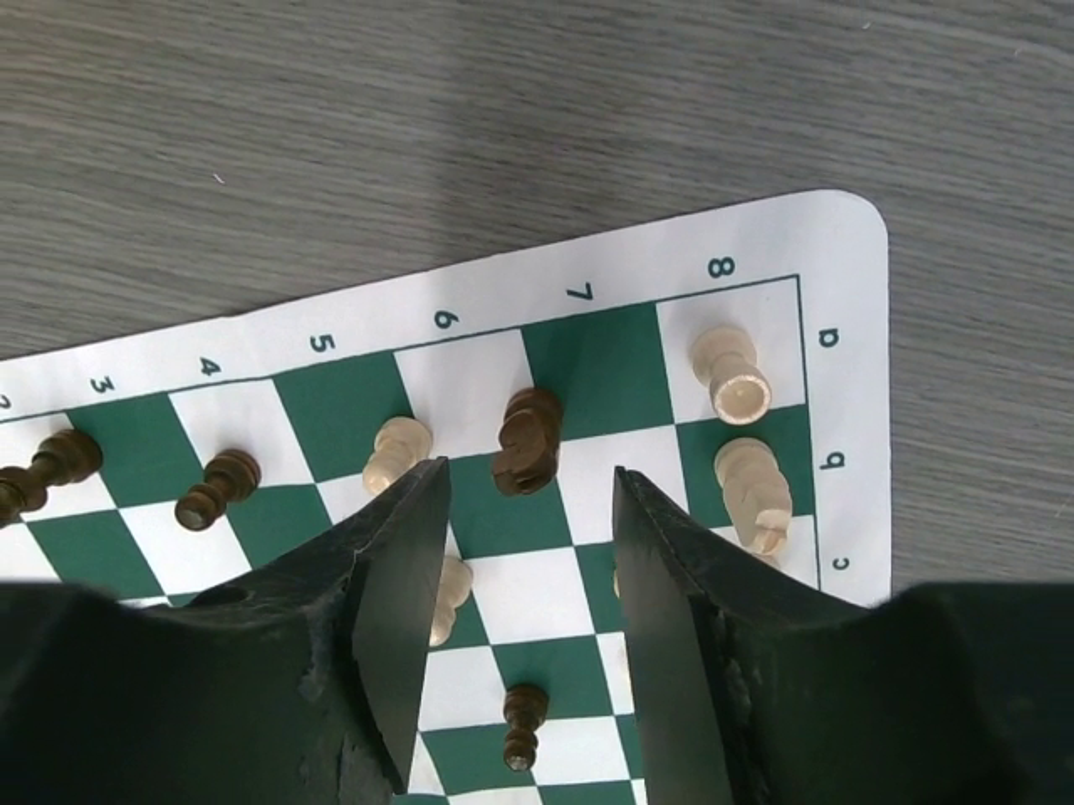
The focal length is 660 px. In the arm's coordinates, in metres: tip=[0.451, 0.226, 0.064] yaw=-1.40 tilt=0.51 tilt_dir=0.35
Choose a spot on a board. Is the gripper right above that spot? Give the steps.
Board: pixel (594, 317)
Where the gripper would land: (531, 464)
Offset right in the image ≈ 0.013 m
Offset up in the image ≈ 0.028 m
Image right, in the arm's axes = (cos(yaw), sin(yaw)) = (cos(-1.40), sin(-1.40)) = (0.170, -0.985)
Image up, in the arm's axes = (-sin(yaw), cos(yaw)) = (0.985, 0.170)
Move = offset right × image right + offset up × image up = 0.013 × (0.170, -0.985) + 0.028 × (0.985, 0.170) = (0.030, -0.008) m
Goal = tip + move = (0.451, 0.226) + (0.030, -0.008) = (0.481, 0.218) m
Distance to move = √(0.030² + (-0.008)²) = 0.031 m
Lined up (within 0.02 m)? 0.031 ≥ 0.02, so no
